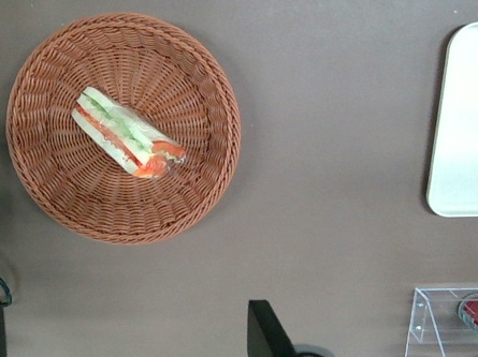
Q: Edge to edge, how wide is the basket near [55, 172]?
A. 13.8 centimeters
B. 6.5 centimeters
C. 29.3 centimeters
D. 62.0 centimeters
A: C
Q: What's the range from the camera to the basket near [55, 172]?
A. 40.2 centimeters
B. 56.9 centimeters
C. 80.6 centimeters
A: B
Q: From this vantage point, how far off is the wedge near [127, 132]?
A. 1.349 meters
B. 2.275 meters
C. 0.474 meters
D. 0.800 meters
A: C
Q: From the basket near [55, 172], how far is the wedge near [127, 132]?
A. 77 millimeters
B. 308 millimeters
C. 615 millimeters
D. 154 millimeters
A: D
